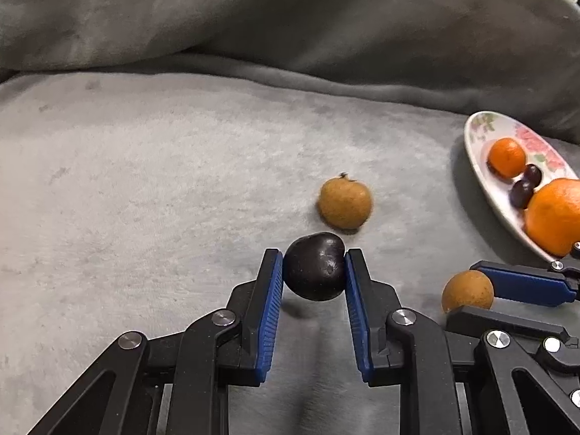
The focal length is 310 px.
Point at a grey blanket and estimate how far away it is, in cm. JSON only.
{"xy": [116, 196], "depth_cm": 14.3}
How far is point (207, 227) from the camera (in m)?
0.15
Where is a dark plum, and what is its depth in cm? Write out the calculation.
Position in the image: (314, 266)
Opposite edges: (313, 234), (314, 301)
Apparent size = √((314 - 313)² + (301 - 234)²) = 67 px
Real size ≈ 2.6 cm
Depth = focal length · real size / apparent size = 310 · 2.6 / 67 = 12.0 cm
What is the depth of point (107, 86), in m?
0.20
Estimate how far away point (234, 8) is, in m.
0.20
